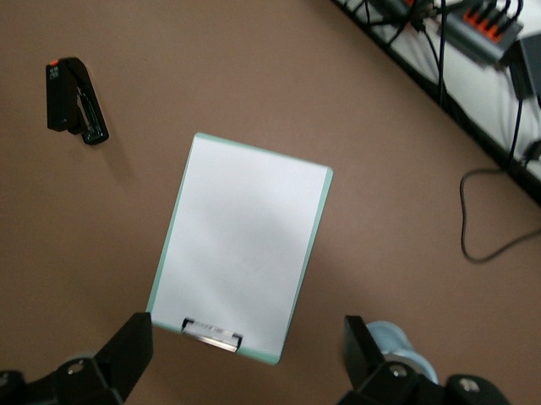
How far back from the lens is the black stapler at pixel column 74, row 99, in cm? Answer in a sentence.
Seen from the camera, the black stapler at pixel column 74, row 99 lies at a depth of 47.2 centimeters.

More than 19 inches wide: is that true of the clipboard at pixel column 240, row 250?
no

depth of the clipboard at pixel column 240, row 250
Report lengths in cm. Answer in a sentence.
The estimated depth of the clipboard at pixel column 240, row 250 from the camera is 50.1 centimeters.

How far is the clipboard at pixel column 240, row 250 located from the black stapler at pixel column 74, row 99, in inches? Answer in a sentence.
In the real scene, the clipboard at pixel column 240, row 250 and the black stapler at pixel column 74, row 99 are separated by 12.9 inches, point to point.

